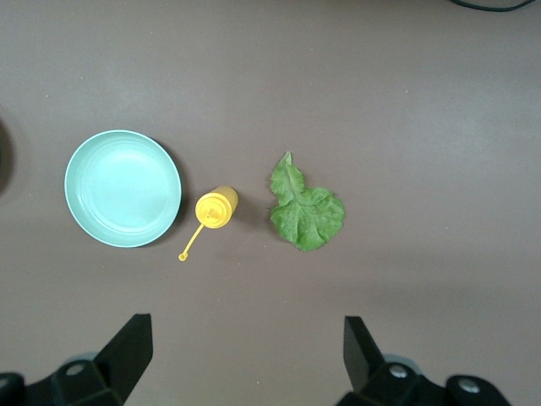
the surface at 472,210 ↔ the surface at 399,189 distance: 0.13 m.
the surface at 14,383 depth: 0.11 m.
the surface at 144,252 camera depth: 0.59 m.
